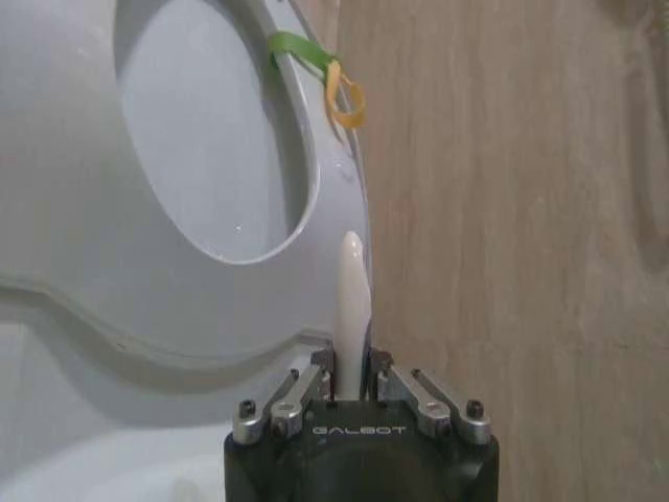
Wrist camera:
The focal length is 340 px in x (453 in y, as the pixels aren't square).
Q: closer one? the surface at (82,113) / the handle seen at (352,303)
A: the handle seen at (352,303)
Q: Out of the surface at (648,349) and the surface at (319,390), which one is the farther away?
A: the surface at (648,349)
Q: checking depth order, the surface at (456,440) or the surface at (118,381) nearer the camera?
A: the surface at (456,440)
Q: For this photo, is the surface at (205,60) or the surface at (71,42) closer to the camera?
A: the surface at (71,42)
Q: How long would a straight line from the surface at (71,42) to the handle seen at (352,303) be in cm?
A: 23 cm
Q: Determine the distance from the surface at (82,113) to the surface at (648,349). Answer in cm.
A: 67 cm
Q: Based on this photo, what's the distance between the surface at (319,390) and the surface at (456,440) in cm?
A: 6 cm
